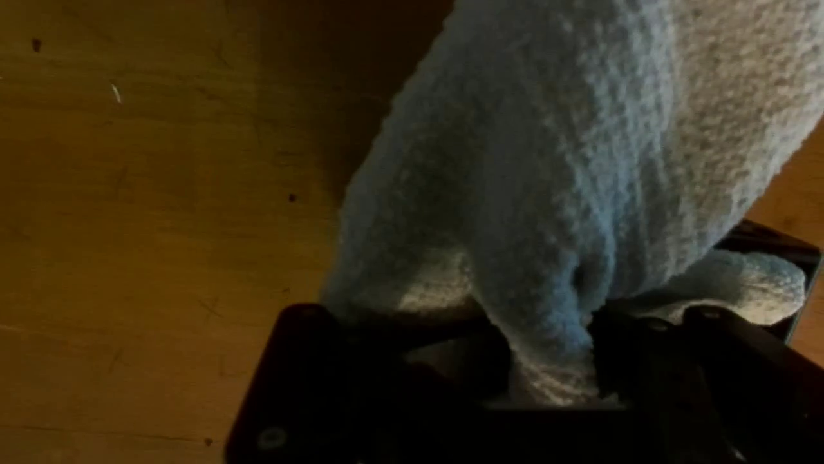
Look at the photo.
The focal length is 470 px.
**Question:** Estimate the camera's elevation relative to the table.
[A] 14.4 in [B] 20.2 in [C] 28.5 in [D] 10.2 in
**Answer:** D

